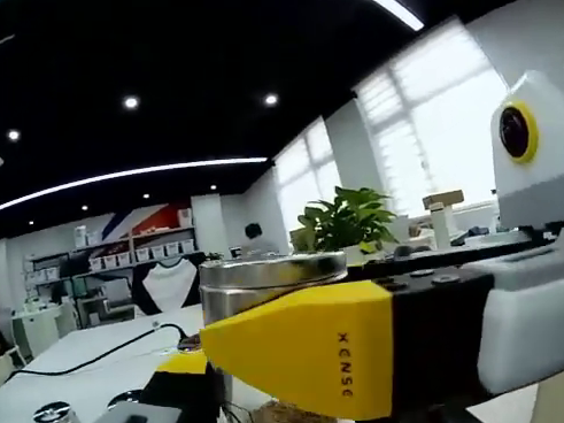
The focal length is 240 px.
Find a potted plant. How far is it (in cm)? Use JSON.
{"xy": [349, 223], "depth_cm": 83.3}
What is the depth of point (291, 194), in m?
4.186
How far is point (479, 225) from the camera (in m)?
1.608
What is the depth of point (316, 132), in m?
3.298
